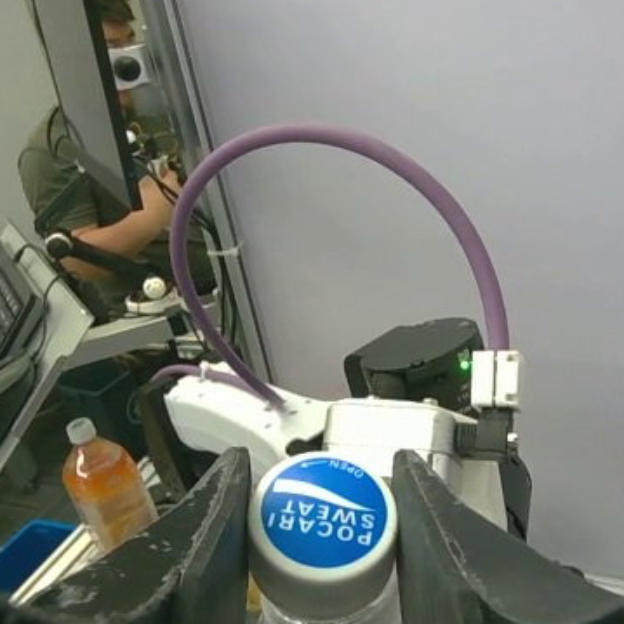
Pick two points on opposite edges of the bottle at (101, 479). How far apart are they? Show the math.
Actual span ≈ 8.3 cm
Endpoints: (72, 497), (133, 461)
Span in the image = √((133 - 72)² + (497 - 461)²) = 71 px
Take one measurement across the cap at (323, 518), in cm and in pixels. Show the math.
Actual span ≈ 3.2 cm
Endpoints: (323, 452), (323, 619)
Span in the image = 619 - 452 = 167 px
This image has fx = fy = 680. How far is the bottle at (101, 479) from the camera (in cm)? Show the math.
Distance = focal length · actual span / span in the image = 680 · 8.3 / 71 = 79.5 cm
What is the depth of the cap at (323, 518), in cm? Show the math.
Distance = focal length · actual span / span in the image = 680 · 3.2 / 167 = 13.0 cm
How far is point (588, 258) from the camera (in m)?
0.620
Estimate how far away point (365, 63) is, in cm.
61.3
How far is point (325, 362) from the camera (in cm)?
80.5
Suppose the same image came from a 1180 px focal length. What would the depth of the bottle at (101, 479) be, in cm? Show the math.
Distance = focal length · actual span / span in the image = 1180 · 8.3 / 71 = 137.9 cm
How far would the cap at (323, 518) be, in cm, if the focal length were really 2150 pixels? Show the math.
Distance = focal length · actual span / span in the image = 2150 · 3.2 / 167 = 41.2 cm
